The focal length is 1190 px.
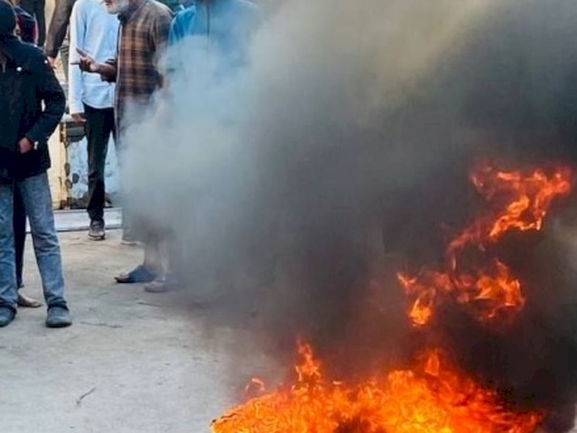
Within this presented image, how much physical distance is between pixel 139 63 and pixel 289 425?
3891 millimetres

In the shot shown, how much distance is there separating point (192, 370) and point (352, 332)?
66.9 inches

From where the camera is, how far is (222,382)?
220 inches

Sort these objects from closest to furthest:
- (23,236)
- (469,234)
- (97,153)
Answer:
1. (469,234)
2. (23,236)
3. (97,153)

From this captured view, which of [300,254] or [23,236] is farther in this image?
[23,236]

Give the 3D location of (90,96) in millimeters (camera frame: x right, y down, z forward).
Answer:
(-1460, -881, 8690)

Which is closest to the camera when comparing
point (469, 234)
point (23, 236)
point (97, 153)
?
point (469, 234)

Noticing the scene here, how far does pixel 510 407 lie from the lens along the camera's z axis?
449cm

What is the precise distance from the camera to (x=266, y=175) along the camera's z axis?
186 inches

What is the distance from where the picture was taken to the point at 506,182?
14.5ft

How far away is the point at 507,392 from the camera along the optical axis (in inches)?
176

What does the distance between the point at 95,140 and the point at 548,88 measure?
4936 millimetres

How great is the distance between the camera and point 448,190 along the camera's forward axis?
442 centimetres

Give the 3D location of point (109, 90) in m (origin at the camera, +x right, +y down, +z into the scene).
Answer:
(-1.31, -0.93, 8.69)

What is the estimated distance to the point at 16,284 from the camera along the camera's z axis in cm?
697

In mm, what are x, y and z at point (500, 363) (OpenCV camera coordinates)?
(765, 533, 4451)

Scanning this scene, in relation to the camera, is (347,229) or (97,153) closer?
(347,229)

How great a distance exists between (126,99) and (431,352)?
3.95 m

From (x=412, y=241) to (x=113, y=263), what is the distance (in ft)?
13.9

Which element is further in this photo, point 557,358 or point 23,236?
point 23,236

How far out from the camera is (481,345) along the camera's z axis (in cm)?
443

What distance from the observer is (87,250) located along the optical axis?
8.75 m

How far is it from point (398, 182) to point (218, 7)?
3110 millimetres
